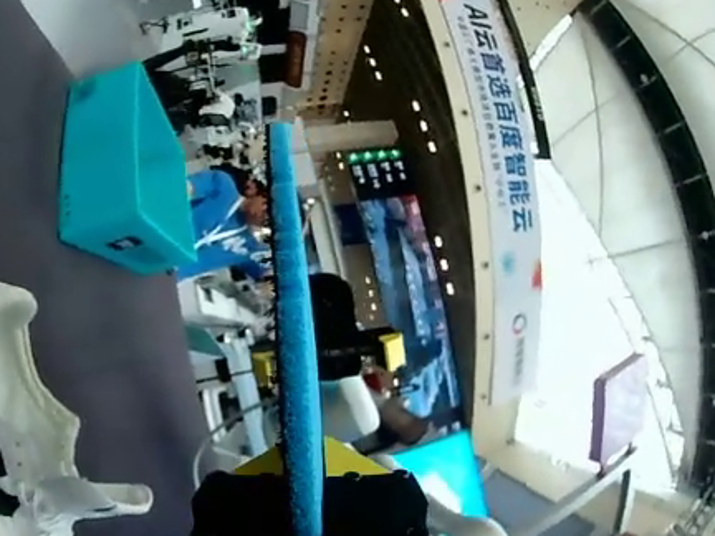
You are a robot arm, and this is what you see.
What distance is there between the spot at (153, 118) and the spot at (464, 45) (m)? Around 5.99 m
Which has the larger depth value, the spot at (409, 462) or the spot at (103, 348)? The spot at (409, 462)
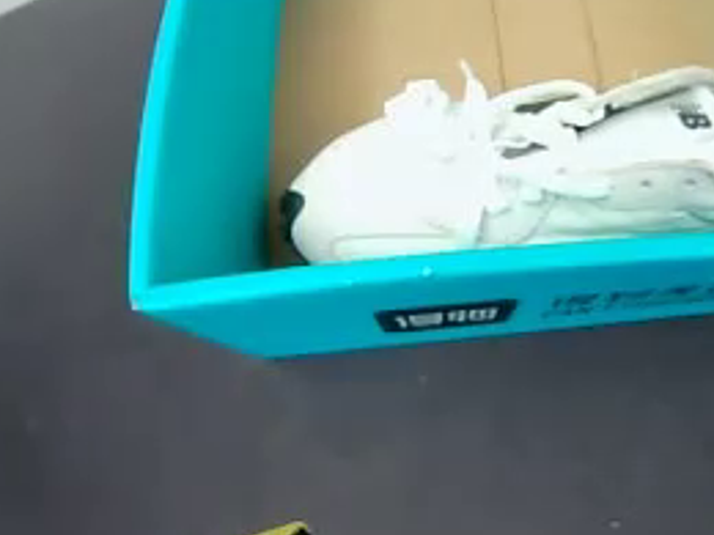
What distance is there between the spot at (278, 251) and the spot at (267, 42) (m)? Around 0.13 m
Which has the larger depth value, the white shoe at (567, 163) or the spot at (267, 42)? The spot at (267, 42)
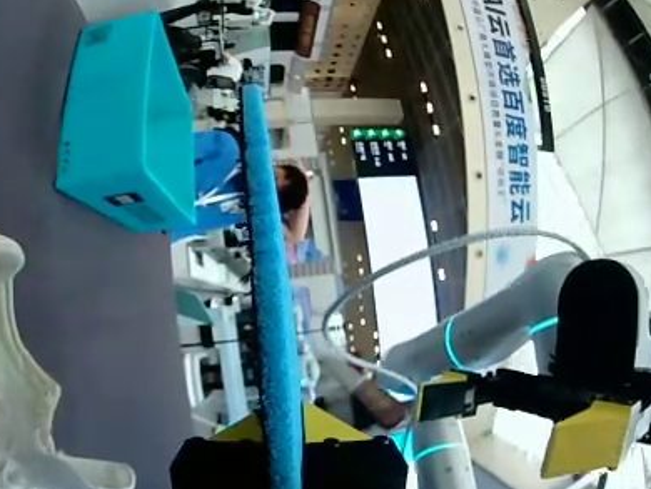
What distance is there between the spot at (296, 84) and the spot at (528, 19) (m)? Around 5.04 m
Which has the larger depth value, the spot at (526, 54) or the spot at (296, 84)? The spot at (296, 84)
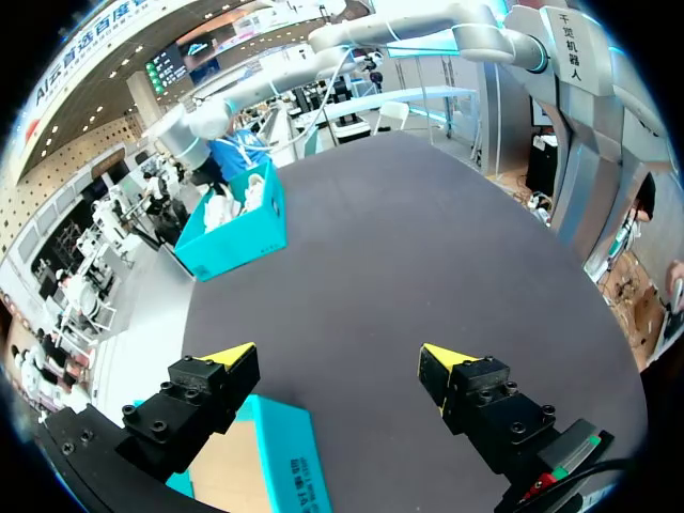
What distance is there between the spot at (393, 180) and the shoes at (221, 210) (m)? Around 0.56 m
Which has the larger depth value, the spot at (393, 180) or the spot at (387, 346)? The spot at (393, 180)
